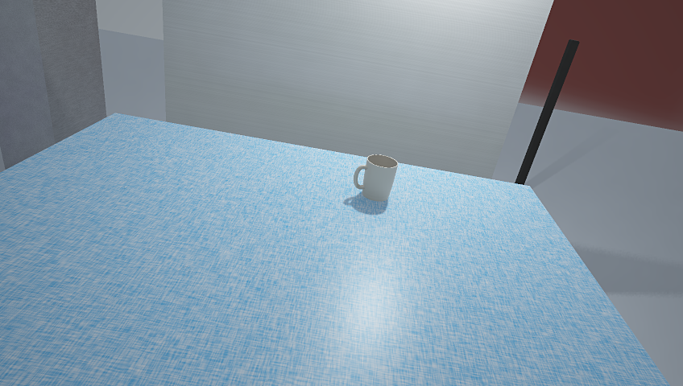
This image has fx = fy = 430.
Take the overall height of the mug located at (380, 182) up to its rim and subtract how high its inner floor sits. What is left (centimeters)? 8
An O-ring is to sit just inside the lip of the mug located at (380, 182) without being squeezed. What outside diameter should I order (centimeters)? 7
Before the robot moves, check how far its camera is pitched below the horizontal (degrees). 27
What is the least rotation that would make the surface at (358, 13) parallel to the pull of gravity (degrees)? 0
